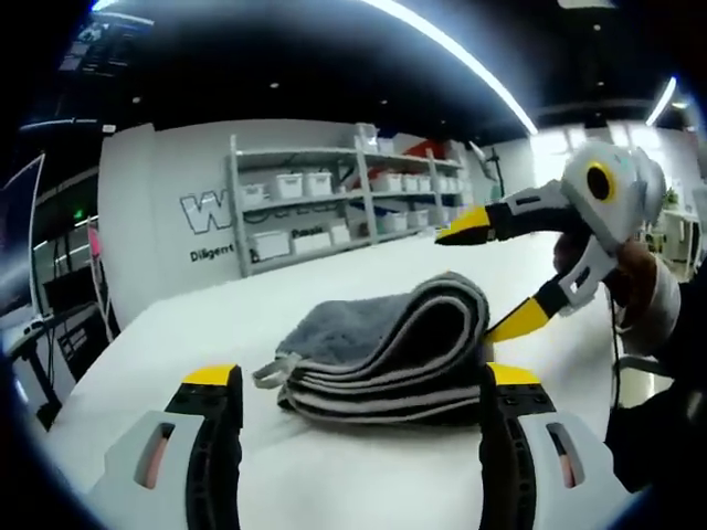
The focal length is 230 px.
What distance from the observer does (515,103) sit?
2531mm

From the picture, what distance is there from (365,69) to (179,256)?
9.812ft

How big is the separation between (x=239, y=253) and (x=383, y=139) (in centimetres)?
250.6

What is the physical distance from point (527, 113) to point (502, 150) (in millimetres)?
1672

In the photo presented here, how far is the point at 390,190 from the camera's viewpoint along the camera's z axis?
309.3 cm

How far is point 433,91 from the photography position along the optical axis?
2.680 meters

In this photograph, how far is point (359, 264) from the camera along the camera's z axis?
85.7cm

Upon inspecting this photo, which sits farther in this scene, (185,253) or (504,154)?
(504,154)

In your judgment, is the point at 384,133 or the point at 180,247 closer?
the point at 180,247

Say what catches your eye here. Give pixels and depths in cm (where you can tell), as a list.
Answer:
- folded grey towel [382, 341]
- white table [166, 331]: 40.1 cm

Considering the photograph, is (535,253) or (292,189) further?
(292,189)

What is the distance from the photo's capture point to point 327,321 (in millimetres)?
216

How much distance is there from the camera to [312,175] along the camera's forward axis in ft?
7.474

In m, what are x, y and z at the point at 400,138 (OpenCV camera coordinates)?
(0.836, -2.484, 4.088)

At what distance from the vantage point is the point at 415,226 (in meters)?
3.523

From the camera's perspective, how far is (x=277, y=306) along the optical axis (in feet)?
1.629

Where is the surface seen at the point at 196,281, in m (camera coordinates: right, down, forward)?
(-1.775, 0.172, 2.141)

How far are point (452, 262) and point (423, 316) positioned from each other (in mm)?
557
